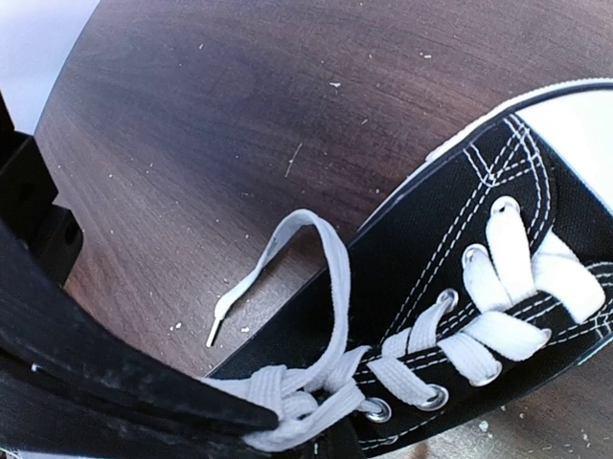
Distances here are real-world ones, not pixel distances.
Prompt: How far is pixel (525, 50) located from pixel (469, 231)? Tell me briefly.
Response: That's roughly 10.1 centimetres.

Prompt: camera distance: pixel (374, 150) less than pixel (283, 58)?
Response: Yes.

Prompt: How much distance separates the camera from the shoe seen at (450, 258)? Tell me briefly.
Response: Approximately 9.4 centimetres.

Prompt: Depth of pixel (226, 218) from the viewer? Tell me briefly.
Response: Approximately 17.0 centimetres.

